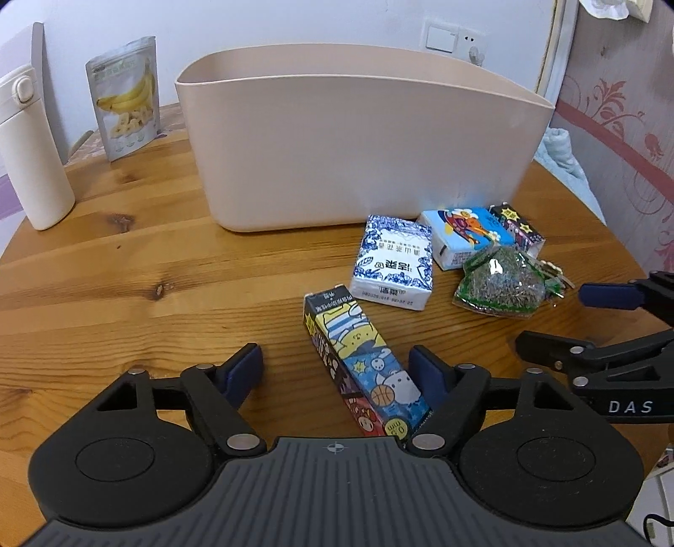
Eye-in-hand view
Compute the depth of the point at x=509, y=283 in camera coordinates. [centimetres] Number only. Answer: 17.1
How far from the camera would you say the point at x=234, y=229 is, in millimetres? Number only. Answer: 220
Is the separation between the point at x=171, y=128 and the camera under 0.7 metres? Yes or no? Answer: Yes
